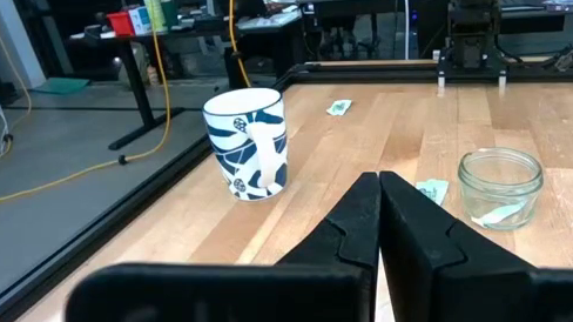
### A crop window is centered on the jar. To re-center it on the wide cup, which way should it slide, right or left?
left

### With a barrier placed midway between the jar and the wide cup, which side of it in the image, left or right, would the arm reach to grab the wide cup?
left

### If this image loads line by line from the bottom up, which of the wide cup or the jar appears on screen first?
the jar

